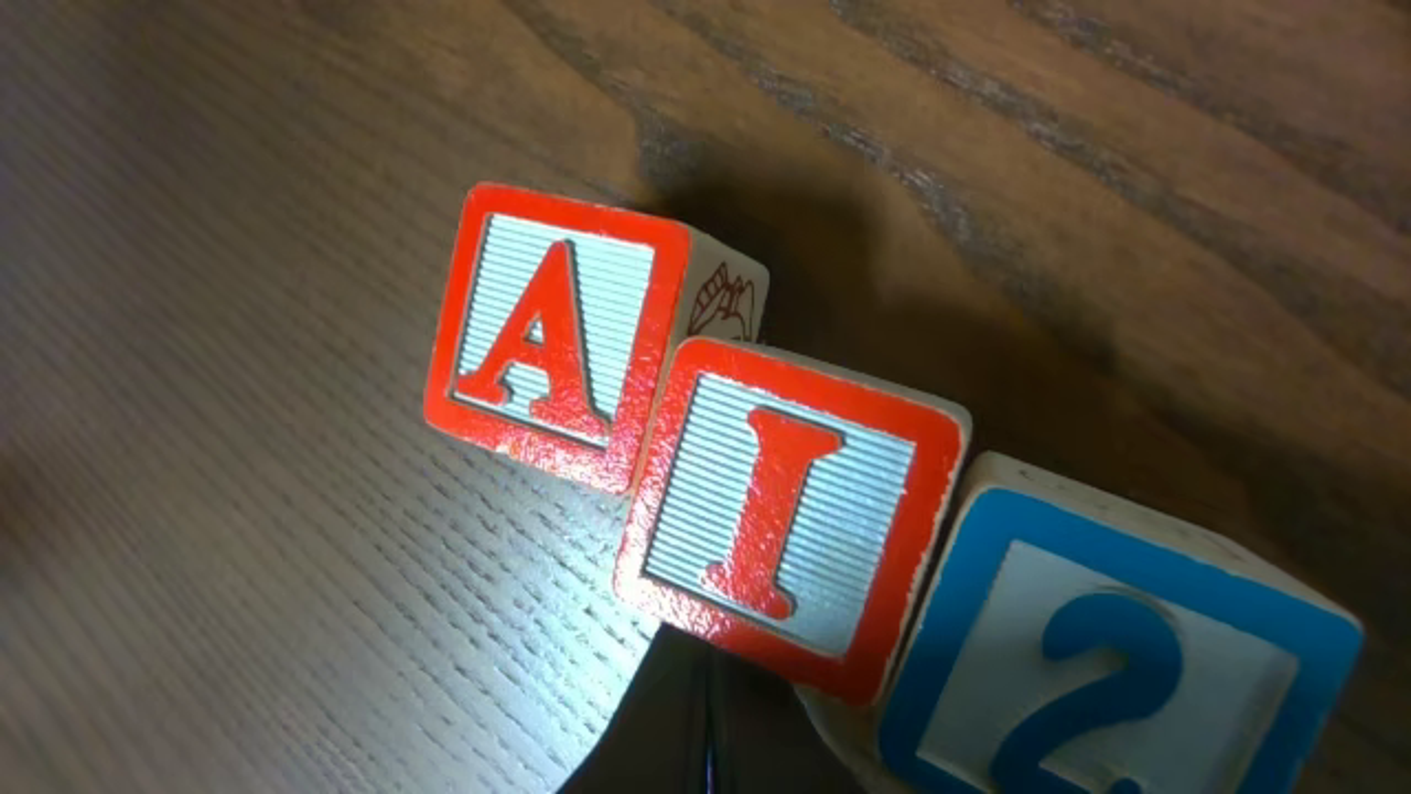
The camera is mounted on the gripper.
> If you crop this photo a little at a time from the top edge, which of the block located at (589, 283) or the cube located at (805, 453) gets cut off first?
the block
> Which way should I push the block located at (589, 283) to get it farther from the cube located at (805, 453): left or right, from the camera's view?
left
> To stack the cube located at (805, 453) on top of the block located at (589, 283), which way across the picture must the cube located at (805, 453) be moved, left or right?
left
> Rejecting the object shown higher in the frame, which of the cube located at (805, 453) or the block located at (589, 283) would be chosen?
the cube
